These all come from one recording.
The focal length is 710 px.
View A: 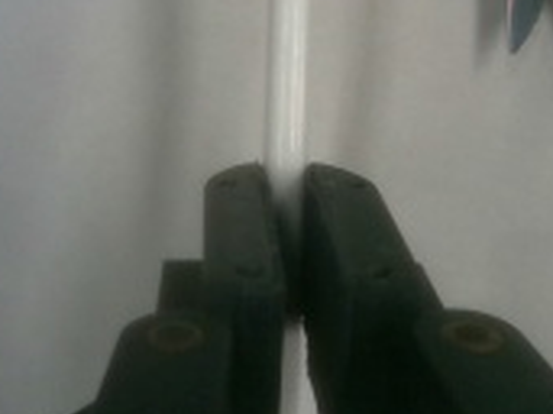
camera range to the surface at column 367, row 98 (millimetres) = 150
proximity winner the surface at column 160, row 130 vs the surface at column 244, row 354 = surface at column 244, row 354
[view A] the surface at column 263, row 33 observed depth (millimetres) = 144
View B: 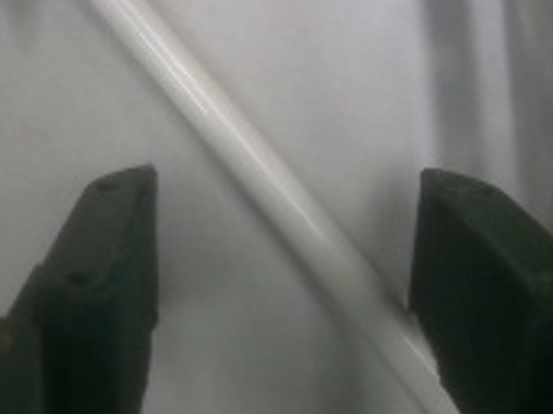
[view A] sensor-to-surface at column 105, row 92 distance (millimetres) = 141
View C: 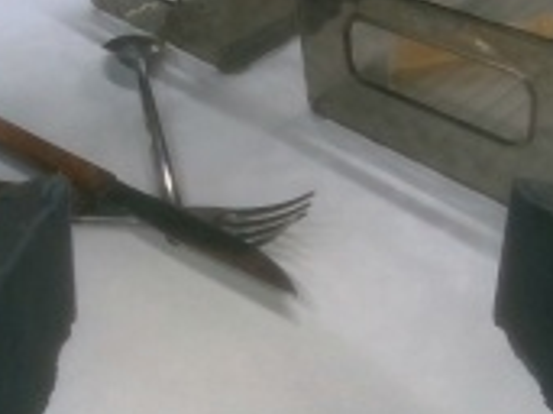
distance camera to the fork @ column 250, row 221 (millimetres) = 285
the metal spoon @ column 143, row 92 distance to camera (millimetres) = 358
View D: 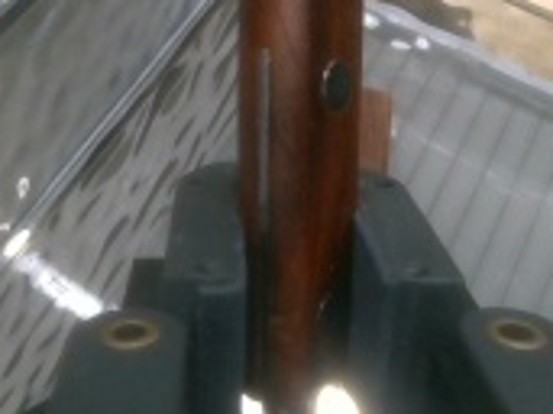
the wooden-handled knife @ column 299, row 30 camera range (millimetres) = 73
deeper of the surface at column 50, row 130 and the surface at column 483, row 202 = surface at column 483, row 202
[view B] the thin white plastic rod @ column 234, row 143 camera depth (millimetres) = 108
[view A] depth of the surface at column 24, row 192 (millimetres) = 141
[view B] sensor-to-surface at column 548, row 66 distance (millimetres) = 115
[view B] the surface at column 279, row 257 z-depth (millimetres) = 112
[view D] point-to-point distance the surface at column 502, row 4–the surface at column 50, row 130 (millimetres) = 154
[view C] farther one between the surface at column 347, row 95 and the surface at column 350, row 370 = surface at column 347, row 95
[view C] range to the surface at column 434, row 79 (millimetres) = 335
